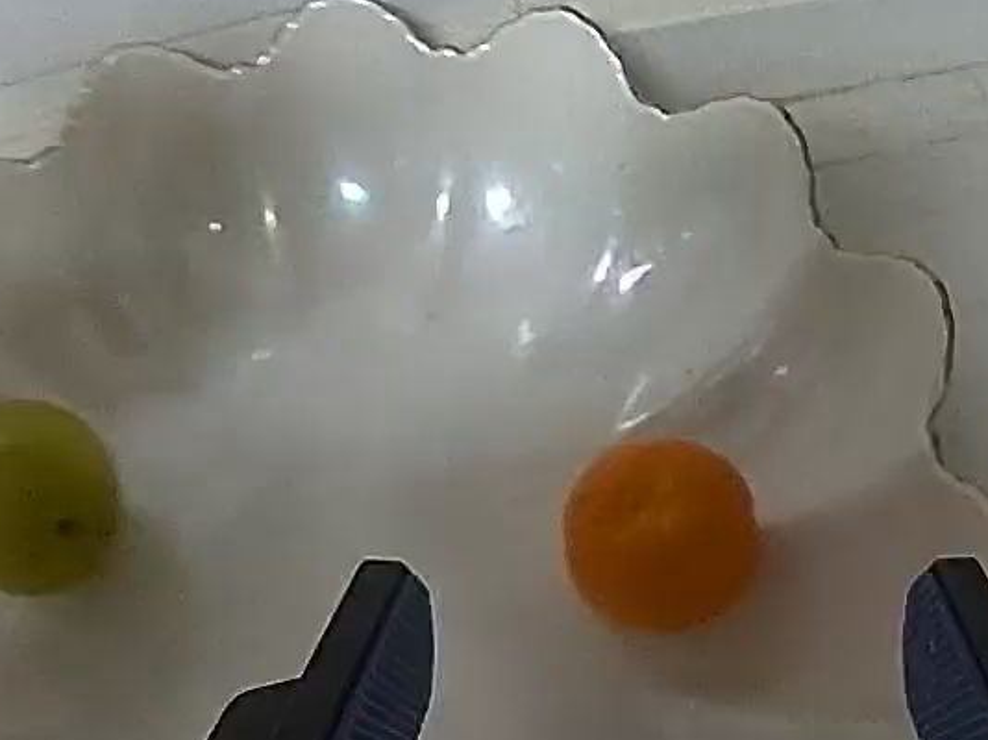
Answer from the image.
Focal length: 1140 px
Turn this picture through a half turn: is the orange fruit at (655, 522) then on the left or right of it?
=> left
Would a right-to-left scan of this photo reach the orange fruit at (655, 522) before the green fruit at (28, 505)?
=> yes
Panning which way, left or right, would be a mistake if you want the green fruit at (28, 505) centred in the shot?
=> right
